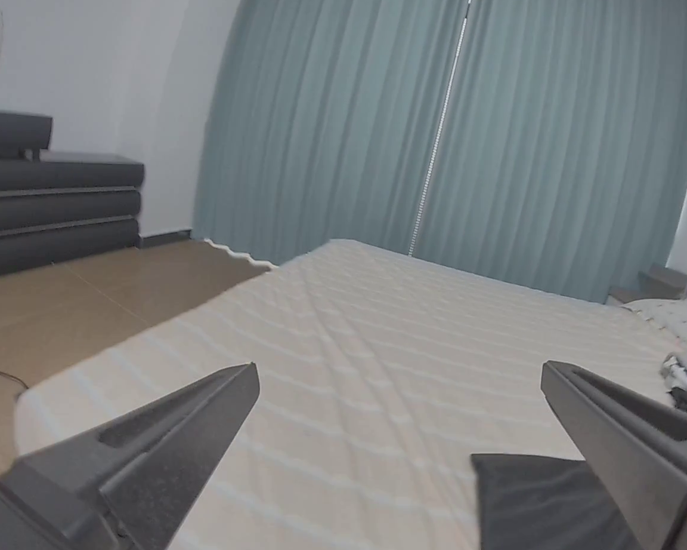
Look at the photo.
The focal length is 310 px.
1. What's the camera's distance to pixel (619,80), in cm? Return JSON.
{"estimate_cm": 112.4}
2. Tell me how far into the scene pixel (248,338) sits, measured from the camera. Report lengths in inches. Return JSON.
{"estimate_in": 24.4}
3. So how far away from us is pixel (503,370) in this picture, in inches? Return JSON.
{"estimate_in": 26.0}
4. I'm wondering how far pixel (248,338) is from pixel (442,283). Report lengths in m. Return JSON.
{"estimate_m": 0.835}
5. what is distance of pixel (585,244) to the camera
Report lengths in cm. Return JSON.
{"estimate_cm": 149.1}
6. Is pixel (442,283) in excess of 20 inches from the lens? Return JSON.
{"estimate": true}
